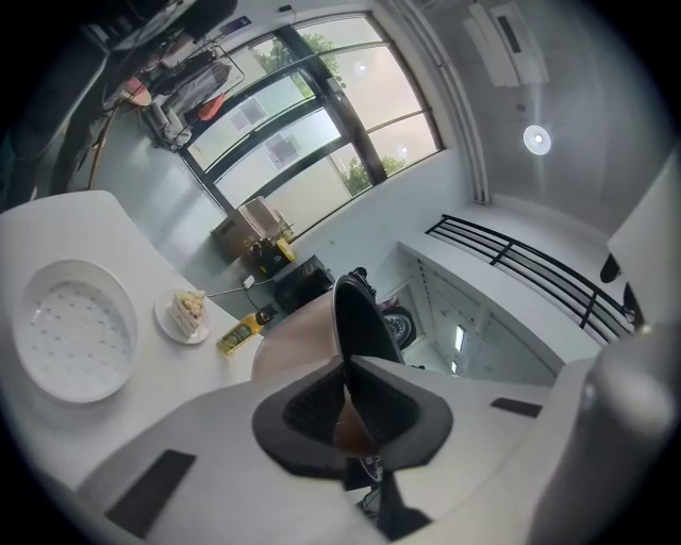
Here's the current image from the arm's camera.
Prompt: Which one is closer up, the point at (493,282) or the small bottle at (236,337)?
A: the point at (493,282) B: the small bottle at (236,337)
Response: B

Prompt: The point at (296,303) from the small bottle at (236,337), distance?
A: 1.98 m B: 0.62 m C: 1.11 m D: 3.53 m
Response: A

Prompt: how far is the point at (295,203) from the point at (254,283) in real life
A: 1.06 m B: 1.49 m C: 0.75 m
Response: B

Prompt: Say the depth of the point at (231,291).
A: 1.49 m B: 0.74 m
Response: A

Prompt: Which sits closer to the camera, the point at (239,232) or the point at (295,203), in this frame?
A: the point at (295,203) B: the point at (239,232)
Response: B

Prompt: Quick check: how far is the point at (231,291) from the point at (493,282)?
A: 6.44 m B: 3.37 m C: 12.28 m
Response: B

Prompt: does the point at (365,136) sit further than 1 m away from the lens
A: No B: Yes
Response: B

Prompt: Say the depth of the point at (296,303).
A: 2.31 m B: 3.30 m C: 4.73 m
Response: A

